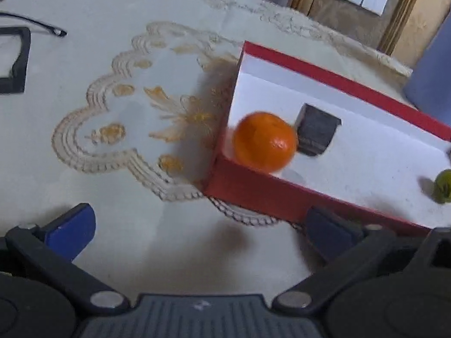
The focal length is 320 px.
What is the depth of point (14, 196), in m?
0.150
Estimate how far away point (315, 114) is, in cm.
23.3
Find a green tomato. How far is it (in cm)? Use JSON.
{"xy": [447, 189], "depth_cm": 23.8}
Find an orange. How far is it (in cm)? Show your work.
Position in the image: (264, 140)
Endpoints: (235, 129), (294, 154)
Apparent size = sqrt((294 - 235)^2 + (154 - 129)^2) = 64 px
Physical size: about 4.3 cm
Depth = focal length * physical size / apparent size = 320 * 4.3 / 64 = 21.5 cm
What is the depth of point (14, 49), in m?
0.259
